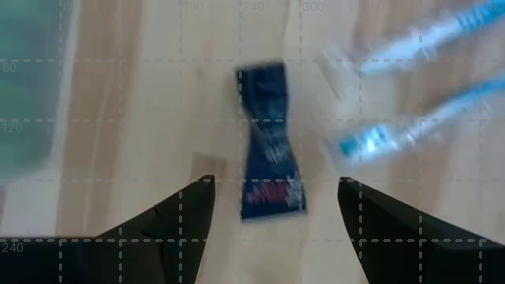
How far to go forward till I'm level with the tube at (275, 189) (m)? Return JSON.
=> {"value_m": 0.046}
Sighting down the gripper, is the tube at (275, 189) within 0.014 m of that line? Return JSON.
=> {"value": false}
